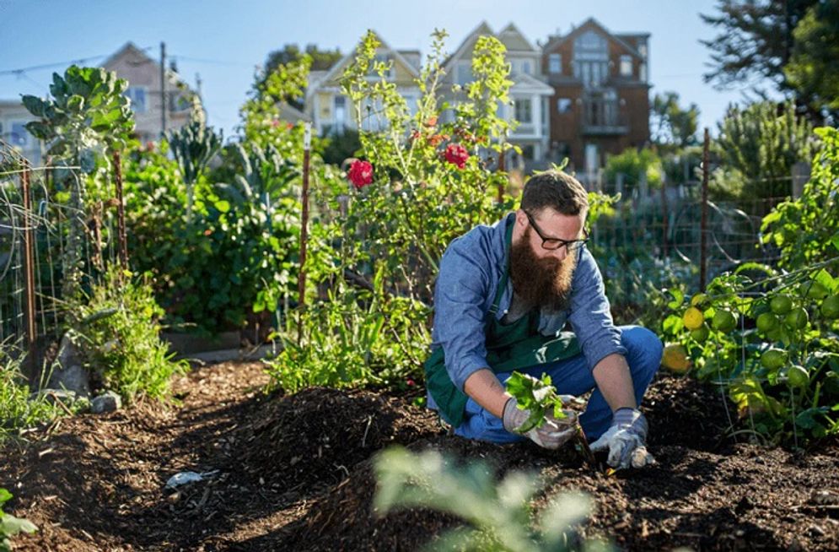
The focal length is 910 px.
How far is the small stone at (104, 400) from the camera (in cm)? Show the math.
Edges: (90, 403), (122, 402)
Real span ≈ 16.0 cm
Span in the image = √((122 - 90)² + (403 - 402)²) = 32 px
Distance from the camera = focal length · real span / span in the image = 910 · 16.0 / 32 = 455.0 cm
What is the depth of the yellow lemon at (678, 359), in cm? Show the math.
Edges: (676, 343), (676, 372)
Real span ≈ 13.1 cm
Span in the image = 372 - 343 = 29 px
Distance from the camera = focal length · real span / span in the image = 910 · 13.1 / 29 = 411.1 cm
